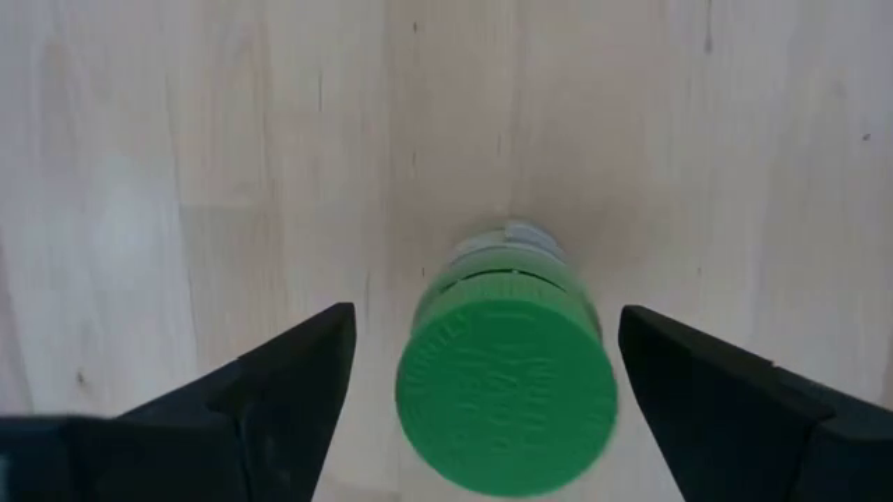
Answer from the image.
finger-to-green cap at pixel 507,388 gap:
2.4cm
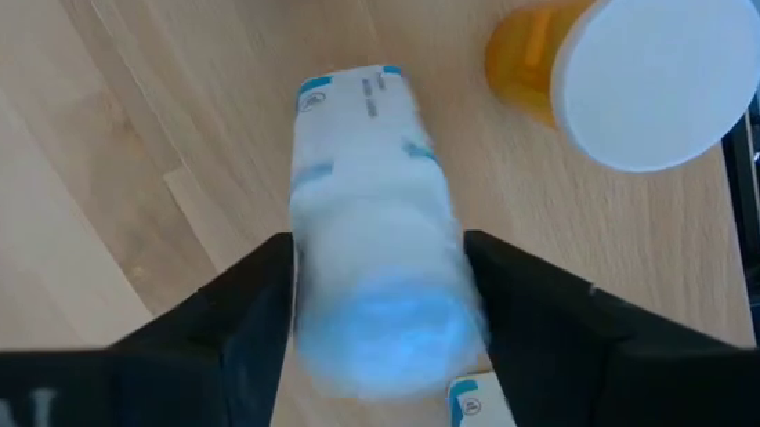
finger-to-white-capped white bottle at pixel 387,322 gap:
2.9cm
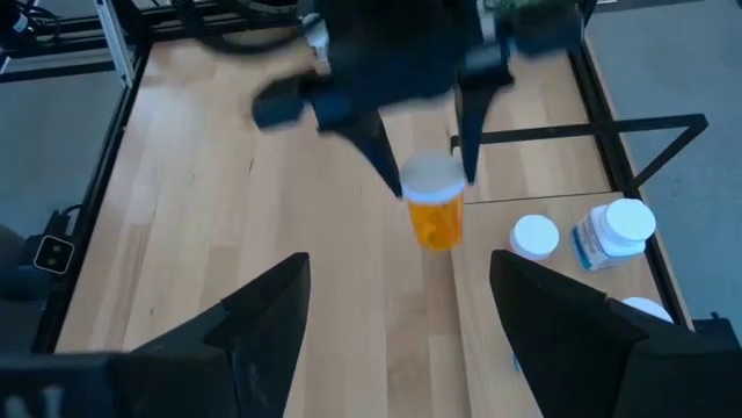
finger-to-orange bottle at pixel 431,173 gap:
15.1cm
